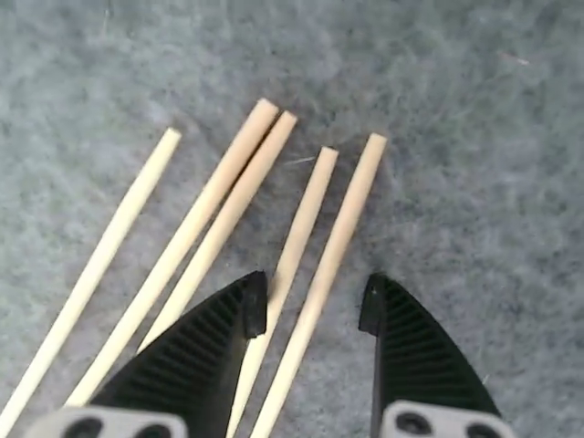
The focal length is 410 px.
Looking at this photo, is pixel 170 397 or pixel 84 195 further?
pixel 84 195

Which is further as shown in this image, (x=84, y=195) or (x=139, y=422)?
(x=84, y=195)

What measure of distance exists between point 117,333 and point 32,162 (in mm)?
62

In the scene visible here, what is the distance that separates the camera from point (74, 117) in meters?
0.121

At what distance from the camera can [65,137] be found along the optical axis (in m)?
0.124

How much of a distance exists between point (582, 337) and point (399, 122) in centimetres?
8.8

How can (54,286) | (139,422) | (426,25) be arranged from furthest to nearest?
1. (54,286)
2. (426,25)
3. (139,422)

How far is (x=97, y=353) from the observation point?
0.150 meters

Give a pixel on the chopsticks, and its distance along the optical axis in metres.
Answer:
(228, 215), 0.124 metres

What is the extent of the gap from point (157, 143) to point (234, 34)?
0.038m

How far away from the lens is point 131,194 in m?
0.126

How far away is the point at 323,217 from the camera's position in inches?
4.85

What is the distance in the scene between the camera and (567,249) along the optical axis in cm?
11.9

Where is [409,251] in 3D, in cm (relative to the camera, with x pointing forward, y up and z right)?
(12.4, -1.1, 3.6)

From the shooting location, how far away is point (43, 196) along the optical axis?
0.431 ft

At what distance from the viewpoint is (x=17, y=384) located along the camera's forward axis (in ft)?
0.523

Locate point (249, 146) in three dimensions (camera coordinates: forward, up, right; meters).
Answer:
(0.117, 0.019, -0.011)

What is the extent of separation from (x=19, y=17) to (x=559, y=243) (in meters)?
0.163
